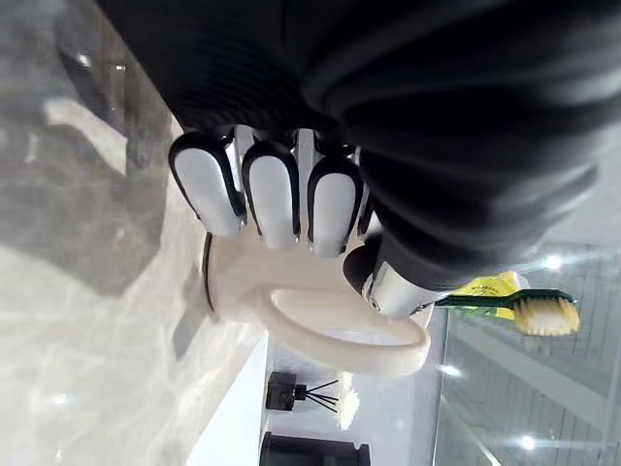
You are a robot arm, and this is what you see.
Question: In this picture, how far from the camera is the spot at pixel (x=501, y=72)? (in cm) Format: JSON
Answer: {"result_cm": 4.5}

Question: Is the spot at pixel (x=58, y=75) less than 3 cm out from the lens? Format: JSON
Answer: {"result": false}

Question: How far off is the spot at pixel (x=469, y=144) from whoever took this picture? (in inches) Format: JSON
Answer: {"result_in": 2.0}

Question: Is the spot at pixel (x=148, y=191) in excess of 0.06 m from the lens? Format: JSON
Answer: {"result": true}

